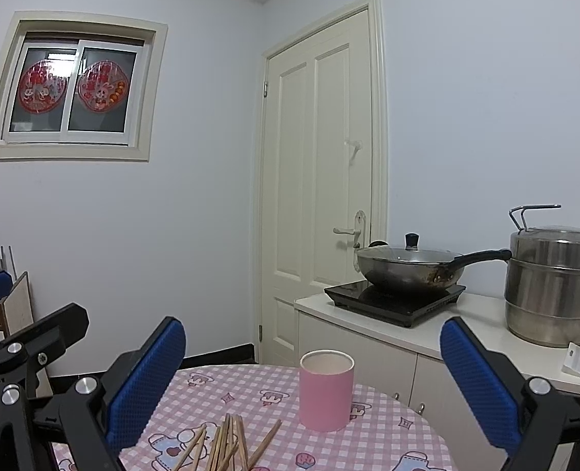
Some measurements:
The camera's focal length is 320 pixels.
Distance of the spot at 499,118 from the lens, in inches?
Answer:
31.5 in
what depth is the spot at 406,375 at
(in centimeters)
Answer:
58.5 cm
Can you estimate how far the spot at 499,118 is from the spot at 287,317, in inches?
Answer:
56.3 in
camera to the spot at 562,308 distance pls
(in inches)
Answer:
17.2 in
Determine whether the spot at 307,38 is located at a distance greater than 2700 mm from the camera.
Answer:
No
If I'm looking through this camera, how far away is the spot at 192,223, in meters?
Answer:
1.748 m
